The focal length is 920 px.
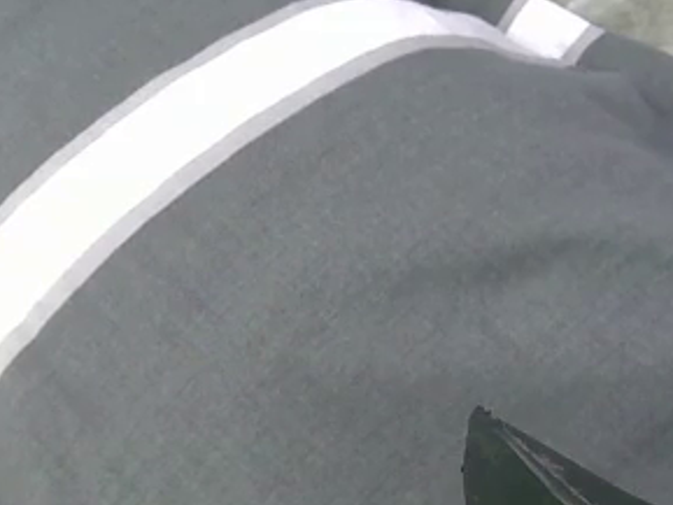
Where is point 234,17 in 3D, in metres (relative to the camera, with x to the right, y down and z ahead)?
(-0.031, -0.070, 0.279)

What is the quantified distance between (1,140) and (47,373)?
0.07 m

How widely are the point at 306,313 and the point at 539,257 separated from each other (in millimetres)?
61

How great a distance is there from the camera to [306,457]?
215 mm

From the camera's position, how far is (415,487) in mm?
215

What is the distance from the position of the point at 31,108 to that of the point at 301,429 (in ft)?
0.41

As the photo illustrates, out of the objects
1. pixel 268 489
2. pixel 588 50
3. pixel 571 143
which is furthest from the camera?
pixel 588 50

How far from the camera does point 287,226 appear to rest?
0.24m

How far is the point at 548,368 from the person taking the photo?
22.7 cm

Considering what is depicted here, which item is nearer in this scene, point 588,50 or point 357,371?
point 357,371

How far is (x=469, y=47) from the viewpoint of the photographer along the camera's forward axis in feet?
0.94

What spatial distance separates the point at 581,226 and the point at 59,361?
0.455 feet

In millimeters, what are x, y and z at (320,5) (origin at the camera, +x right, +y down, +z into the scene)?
(-6, -75, 288)

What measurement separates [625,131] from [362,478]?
0.13 metres

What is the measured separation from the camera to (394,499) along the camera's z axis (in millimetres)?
214

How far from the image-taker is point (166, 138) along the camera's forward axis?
251 mm

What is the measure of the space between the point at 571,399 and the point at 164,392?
0.10 meters

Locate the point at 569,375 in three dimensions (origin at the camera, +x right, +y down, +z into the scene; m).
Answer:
(0.056, 0.030, 0.227)

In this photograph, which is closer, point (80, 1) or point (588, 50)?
point (80, 1)

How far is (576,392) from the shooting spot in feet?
0.74

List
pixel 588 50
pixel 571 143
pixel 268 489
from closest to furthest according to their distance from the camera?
pixel 268 489
pixel 571 143
pixel 588 50

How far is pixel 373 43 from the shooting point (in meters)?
0.28

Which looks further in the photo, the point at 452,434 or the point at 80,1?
the point at 80,1
